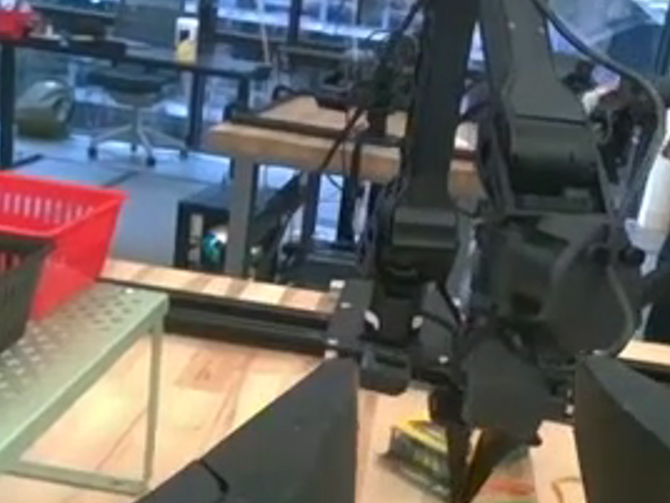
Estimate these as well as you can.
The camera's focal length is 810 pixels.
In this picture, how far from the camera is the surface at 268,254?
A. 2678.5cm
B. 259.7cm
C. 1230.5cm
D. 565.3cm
B
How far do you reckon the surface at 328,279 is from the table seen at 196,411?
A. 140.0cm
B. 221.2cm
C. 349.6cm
B
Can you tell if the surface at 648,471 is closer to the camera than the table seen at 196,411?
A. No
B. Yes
B
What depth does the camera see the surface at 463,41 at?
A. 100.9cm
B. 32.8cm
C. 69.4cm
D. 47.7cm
C
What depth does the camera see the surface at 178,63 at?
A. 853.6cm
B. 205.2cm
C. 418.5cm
C
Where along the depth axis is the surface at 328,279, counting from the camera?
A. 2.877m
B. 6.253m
A
